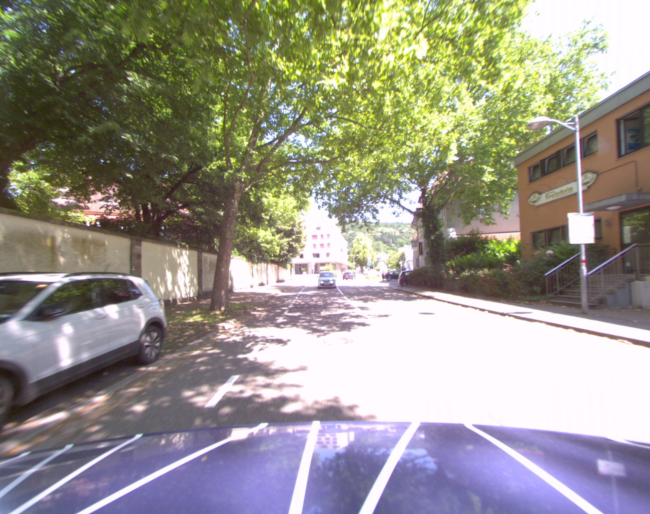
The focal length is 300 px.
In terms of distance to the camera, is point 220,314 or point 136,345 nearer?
point 136,345

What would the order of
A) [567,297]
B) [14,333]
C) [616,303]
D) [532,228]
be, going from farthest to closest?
[532,228], [567,297], [616,303], [14,333]

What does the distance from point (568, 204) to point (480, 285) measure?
4954 mm

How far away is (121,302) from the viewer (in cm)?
451

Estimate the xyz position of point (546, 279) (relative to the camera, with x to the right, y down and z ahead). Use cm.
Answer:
(841, 90, 1148)

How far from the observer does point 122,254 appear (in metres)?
9.99

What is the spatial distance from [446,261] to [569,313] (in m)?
10.9

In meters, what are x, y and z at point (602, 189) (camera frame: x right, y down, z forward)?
(10.60, -2.56, 11.82)

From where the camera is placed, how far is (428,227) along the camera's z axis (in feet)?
70.5

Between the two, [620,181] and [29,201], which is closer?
[620,181]

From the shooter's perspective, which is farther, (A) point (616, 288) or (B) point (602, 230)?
(B) point (602, 230)

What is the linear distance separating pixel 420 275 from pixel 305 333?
16.6 metres

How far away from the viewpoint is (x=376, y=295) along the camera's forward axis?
21.0 m

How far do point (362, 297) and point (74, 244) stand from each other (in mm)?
14616

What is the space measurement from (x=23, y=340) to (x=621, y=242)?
16.1 meters

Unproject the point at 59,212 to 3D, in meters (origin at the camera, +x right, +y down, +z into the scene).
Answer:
(-22.82, -3.78, 24.83)

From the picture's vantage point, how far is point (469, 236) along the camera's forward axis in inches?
931

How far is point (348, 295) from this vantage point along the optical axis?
20.8 meters

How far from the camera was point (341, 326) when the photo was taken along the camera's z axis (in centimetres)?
931

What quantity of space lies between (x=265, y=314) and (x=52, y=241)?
22.4ft

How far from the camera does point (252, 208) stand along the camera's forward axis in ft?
51.1

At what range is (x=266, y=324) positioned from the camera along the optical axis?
30.9 ft

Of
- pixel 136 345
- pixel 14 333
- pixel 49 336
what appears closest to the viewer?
pixel 14 333
